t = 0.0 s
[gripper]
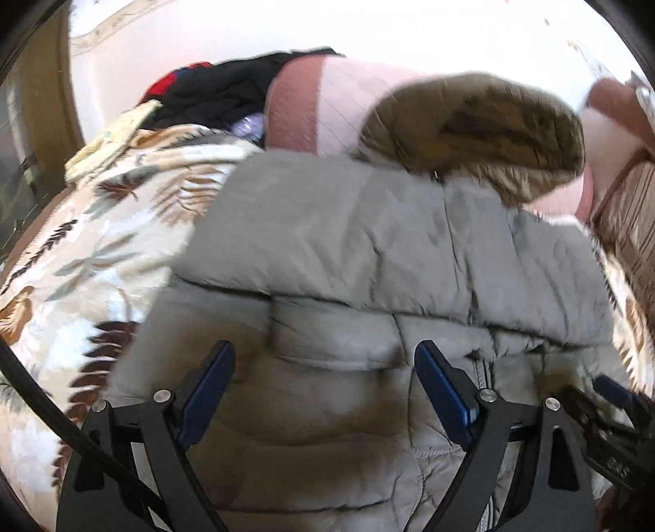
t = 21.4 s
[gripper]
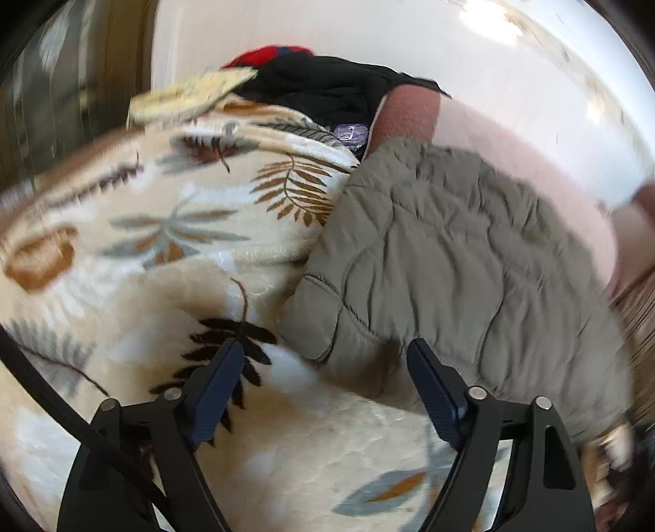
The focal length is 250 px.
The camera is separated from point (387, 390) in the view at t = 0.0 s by 13.2 cm.
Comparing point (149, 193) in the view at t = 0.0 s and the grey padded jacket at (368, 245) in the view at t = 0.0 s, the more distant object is point (149, 193) in the view at t = 0.0 s.
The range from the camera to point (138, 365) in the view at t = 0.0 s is 12.3 cm.
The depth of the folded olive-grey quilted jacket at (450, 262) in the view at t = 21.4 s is 15.6 cm.
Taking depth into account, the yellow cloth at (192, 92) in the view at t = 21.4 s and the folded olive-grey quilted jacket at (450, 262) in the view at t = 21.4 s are 61.7 cm apart.
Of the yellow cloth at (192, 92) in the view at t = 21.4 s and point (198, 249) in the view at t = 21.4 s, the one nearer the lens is point (198, 249) in the view at t = 21.4 s.
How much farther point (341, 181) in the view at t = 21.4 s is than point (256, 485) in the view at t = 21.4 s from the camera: 25.4 cm.
